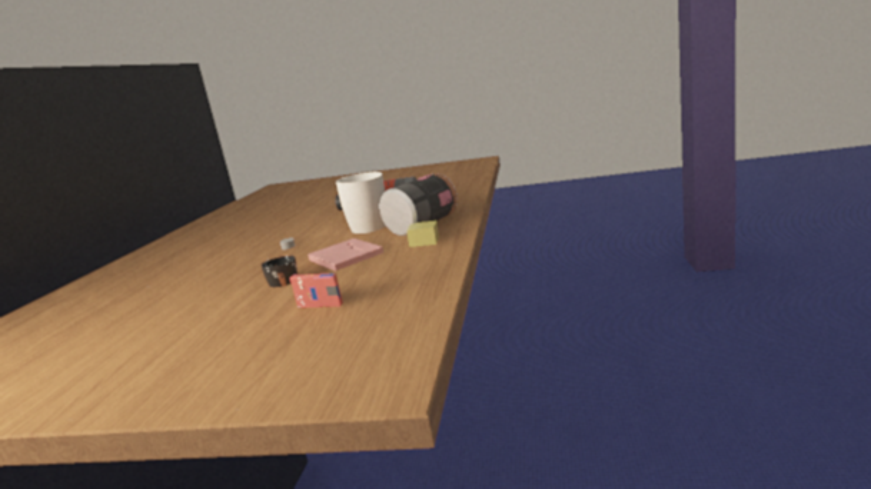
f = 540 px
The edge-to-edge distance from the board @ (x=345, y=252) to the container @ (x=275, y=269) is 4.0 cm.
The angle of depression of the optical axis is 18°.
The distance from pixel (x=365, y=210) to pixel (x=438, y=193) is 12.2 cm.
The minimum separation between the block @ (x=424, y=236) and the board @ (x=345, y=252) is 3.8 cm.
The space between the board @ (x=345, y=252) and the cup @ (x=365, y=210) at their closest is 5.2 cm.
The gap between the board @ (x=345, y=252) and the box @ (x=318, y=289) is 10.4 cm.
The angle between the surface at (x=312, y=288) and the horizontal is 90°.
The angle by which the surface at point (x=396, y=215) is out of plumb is 0°.
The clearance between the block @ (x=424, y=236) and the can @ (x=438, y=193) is 0.8 cm.
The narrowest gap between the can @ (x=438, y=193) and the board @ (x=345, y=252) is 5.0 cm.
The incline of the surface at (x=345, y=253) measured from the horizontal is 3°.
